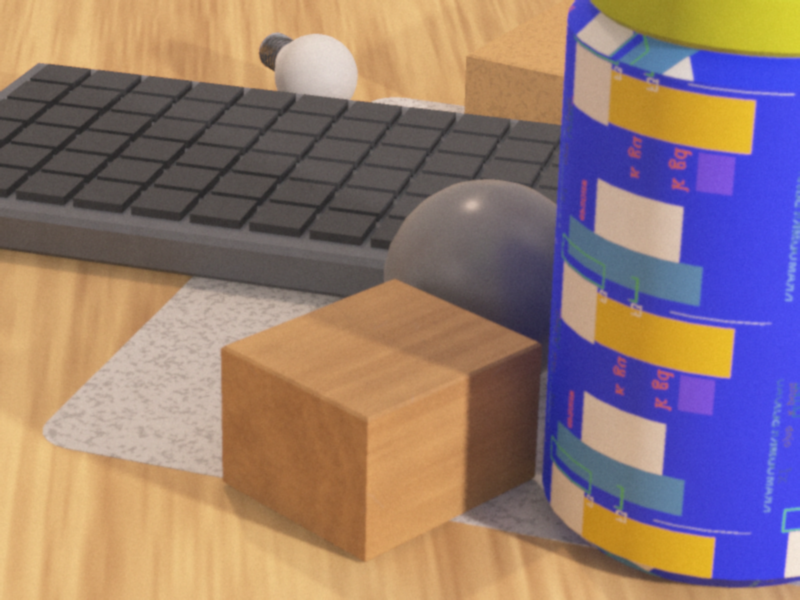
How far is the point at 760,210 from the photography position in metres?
0.488

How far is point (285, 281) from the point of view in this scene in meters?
0.677

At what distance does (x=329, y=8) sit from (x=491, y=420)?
1.311 ft

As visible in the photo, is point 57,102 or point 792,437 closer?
point 792,437

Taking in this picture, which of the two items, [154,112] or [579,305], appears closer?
[579,305]

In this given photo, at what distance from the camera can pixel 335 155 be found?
73.3 cm

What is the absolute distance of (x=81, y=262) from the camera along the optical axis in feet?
2.281

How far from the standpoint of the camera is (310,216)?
68.8 centimetres

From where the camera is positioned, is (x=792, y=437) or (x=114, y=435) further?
(x=114, y=435)

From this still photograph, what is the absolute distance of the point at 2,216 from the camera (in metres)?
0.695

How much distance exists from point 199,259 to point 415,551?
0.165 m

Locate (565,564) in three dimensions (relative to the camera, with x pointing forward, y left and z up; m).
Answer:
(0.544, -0.039, -0.063)

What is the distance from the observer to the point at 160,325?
0.656 metres

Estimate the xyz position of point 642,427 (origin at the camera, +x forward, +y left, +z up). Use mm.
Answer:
(519, -55, -29)

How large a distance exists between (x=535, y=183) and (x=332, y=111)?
3.34 inches

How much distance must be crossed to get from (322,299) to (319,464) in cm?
13.7

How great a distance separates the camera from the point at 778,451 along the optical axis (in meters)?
0.513
